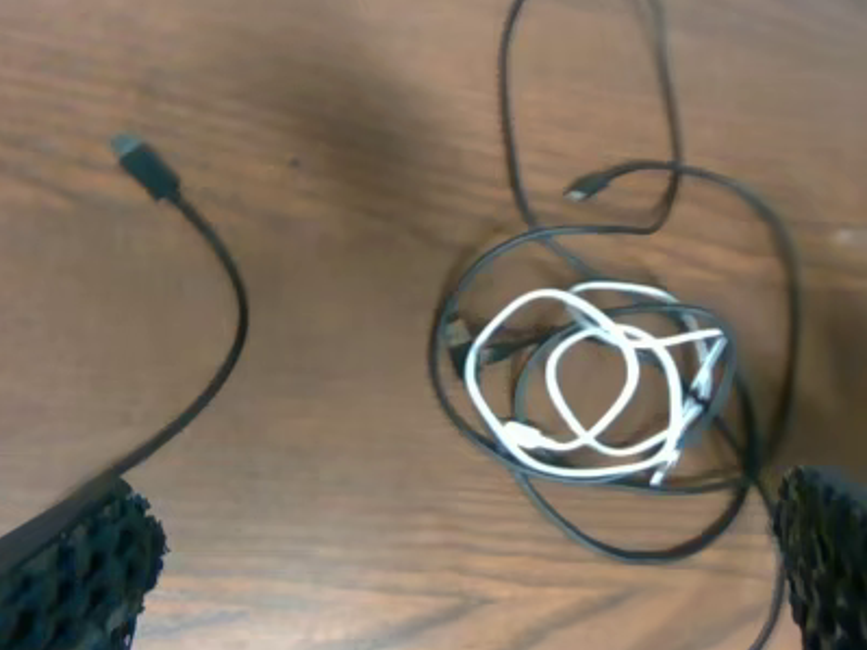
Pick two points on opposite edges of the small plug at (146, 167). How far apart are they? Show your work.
True size ≈ 4.3 cm
Endpoints: (114, 137), (176, 194)
Size in pixels = √((176 - 114)² + (194 - 137)²) = 84 px
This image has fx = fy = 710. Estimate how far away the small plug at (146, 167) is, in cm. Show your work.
Distance = focal length × true size / size in pixels = 710 × 4.3 / 84 = 36.3 cm
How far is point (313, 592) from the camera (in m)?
0.320
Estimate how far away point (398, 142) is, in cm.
40.6
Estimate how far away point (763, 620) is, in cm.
38.7
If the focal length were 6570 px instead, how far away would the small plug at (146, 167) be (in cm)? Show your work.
Distance = focal length × true size / size in pixels = 6570 × 4.3 / 84 = 336.3 cm
